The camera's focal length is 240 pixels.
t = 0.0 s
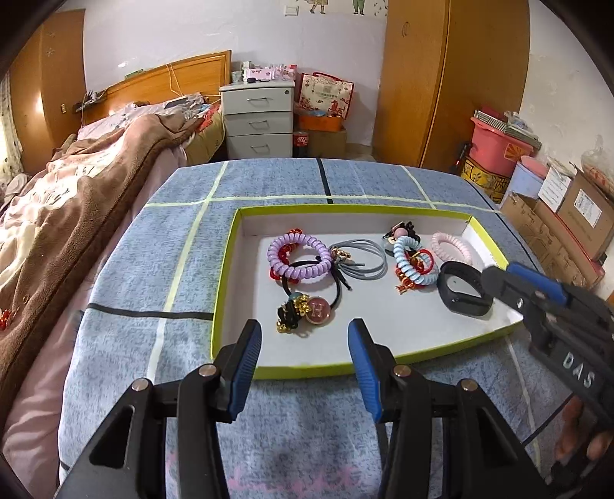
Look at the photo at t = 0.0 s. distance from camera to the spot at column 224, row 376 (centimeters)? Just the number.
7.4
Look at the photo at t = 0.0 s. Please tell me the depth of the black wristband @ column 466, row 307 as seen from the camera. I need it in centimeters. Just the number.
16.9
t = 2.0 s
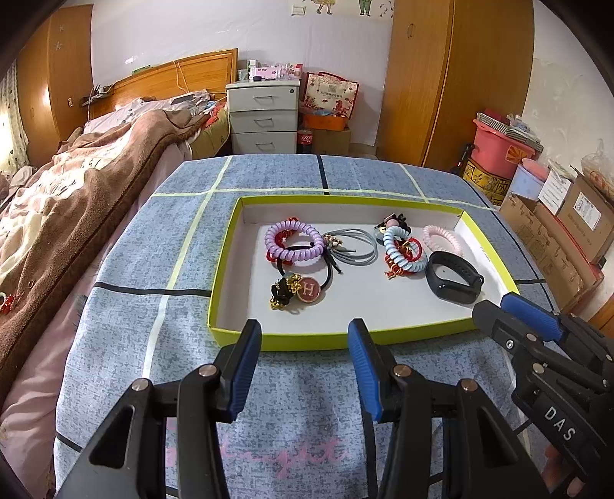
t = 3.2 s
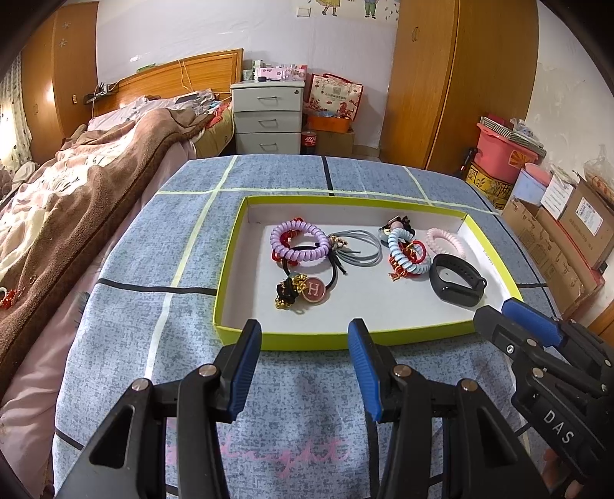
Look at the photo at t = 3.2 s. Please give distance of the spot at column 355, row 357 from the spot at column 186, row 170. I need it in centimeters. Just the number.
38.0
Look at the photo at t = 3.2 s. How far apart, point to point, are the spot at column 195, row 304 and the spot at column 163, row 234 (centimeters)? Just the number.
11.2
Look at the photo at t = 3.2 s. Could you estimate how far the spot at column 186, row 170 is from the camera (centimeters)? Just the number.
33.7
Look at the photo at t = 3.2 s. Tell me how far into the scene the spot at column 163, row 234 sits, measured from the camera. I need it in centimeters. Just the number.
23.2
